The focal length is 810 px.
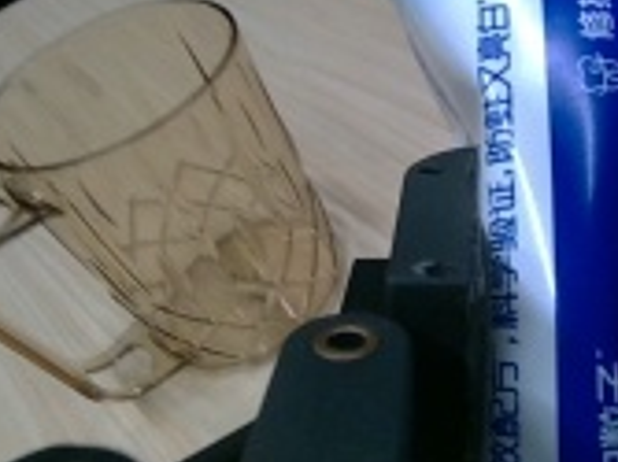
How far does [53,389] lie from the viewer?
0.311 meters

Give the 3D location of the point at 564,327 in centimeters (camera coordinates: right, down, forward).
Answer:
(2.6, 1.0, 7.9)

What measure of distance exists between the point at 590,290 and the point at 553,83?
0.071 feet

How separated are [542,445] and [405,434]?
1.05 inches

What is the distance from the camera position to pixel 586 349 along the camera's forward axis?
0.258ft

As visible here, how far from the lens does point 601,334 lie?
78 millimetres

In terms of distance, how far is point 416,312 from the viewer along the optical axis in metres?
0.074

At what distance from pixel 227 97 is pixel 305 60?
0.185 m

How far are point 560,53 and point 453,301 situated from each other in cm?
2.9

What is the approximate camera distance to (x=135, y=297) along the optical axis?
0.854ft

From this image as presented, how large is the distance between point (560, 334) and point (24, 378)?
0.275 m

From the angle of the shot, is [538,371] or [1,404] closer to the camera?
[538,371]

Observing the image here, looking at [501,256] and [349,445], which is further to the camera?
[501,256]

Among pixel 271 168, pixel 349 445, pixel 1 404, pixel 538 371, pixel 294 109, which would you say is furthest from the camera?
pixel 294 109

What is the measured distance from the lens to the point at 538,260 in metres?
0.080

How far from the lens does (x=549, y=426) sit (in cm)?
7.9

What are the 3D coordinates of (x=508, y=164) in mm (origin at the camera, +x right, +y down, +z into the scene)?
(21, -7, 82)

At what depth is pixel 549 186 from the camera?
0.080 metres

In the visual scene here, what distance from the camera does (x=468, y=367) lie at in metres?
0.074

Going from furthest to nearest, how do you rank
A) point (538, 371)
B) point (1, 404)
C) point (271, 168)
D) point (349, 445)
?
point (1, 404) > point (271, 168) > point (538, 371) > point (349, 445)

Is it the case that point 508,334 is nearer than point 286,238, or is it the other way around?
point 508,334

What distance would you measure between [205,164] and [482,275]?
15.5cm

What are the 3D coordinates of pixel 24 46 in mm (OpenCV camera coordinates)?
(-169, -113, 517)
